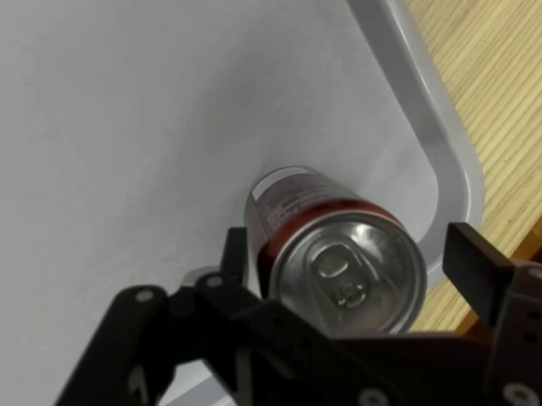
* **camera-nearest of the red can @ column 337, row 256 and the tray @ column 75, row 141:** the red can
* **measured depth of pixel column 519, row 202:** 25.7 cm
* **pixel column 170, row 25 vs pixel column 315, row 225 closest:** pixel column 315, row 225
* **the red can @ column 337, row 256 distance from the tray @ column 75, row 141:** 15.2 cm
